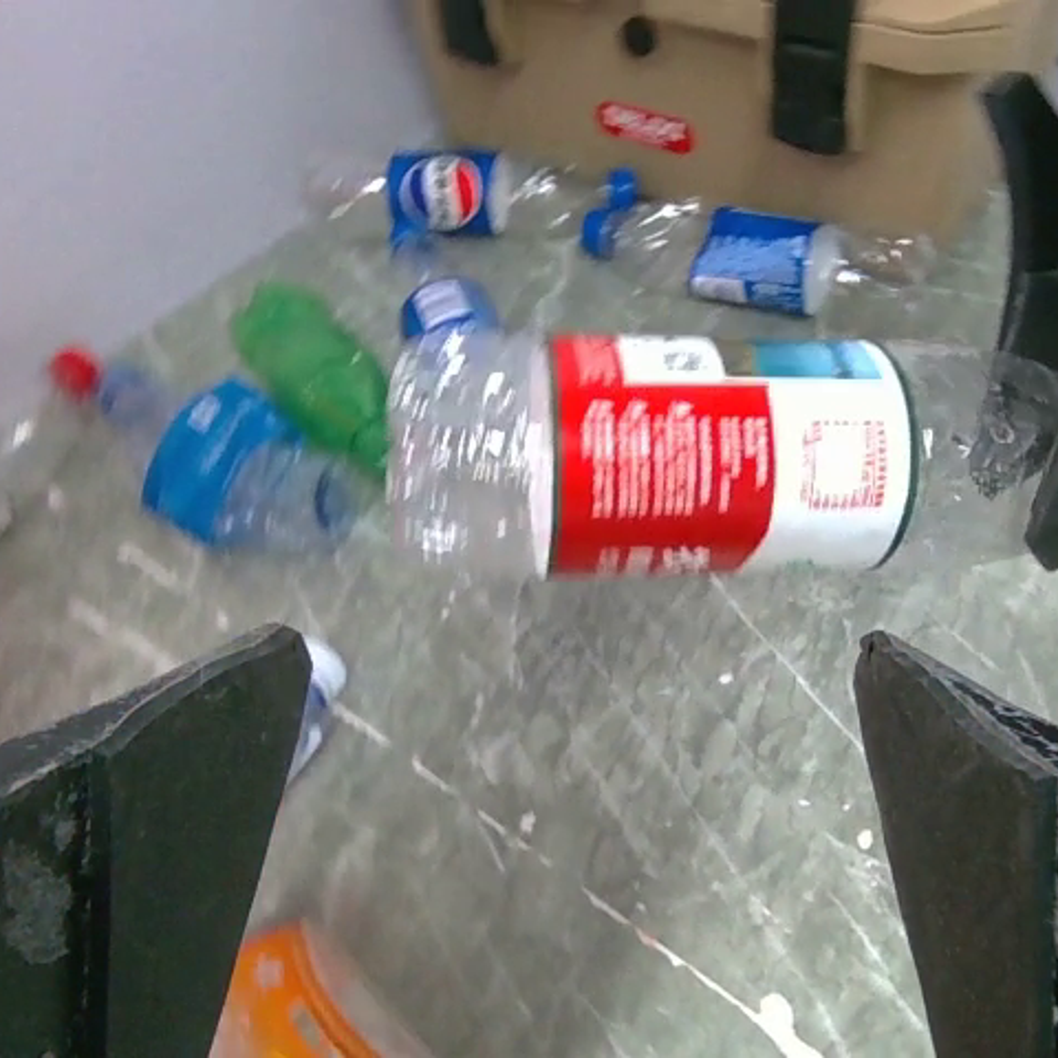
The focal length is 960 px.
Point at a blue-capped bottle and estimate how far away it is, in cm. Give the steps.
Position in the image: (239, 483)
Edges: (161, 515), (268, 398)
Apparent size = √((268 - 161)² + (515 - 398)²) = 159 px
Real size ≈ 8.5 cm
Distance from the camera = focal length × real size / apparent size = 960 × 8.5 / 159 = 51.3 cm
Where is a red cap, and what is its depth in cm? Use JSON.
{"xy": [71, 369], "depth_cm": 57.2}
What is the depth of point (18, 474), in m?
0.558
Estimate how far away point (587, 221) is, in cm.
65.7
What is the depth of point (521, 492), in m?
0.222
